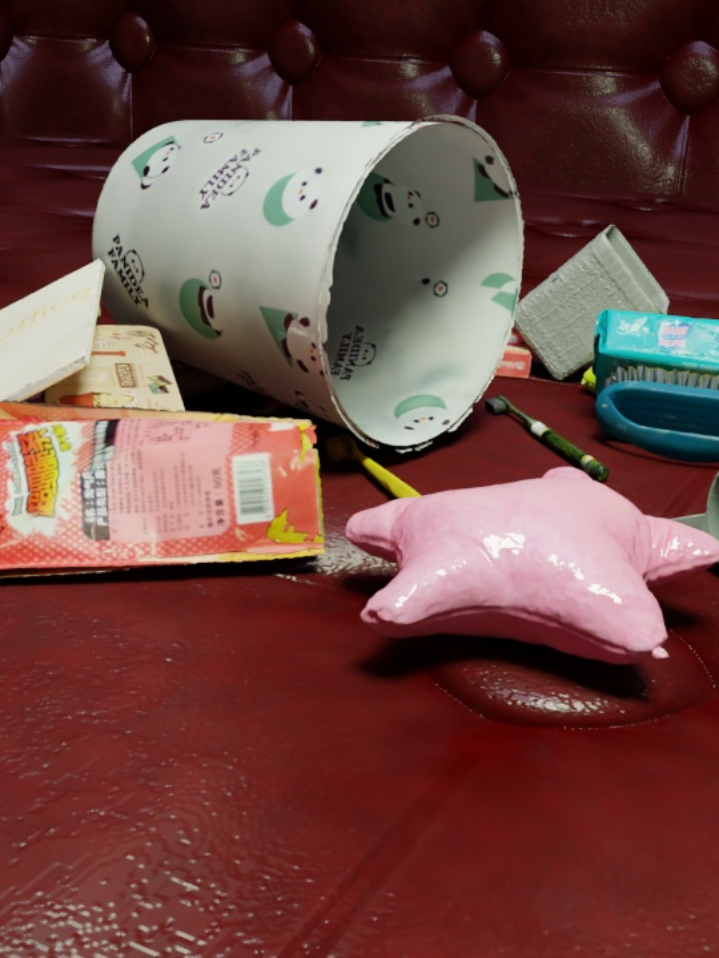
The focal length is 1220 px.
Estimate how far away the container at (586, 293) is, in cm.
110.8
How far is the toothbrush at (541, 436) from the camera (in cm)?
92.5
